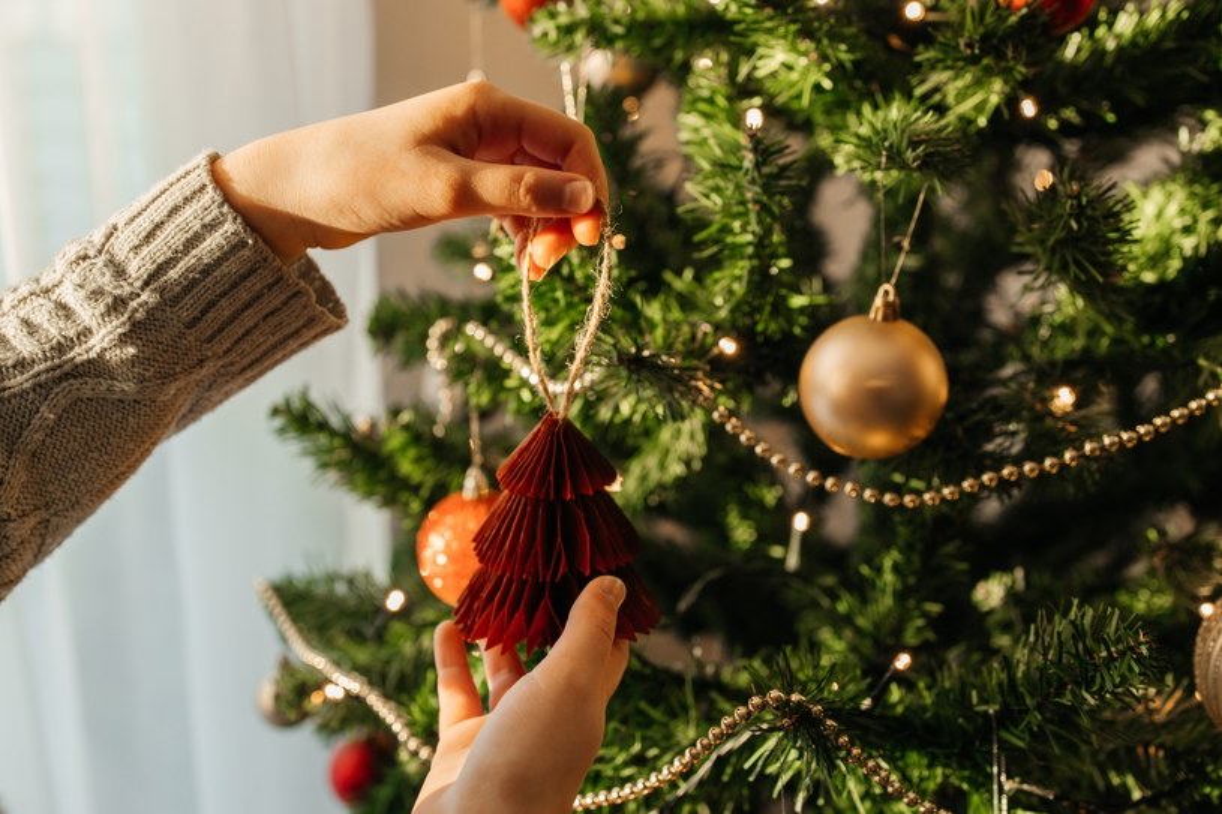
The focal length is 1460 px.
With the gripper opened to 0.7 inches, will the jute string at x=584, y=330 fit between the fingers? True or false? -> False.
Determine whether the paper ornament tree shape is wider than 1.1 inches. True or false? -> True.
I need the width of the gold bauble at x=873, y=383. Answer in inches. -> 2.5 inches.
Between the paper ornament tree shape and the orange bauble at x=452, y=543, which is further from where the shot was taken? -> The orange bauble.
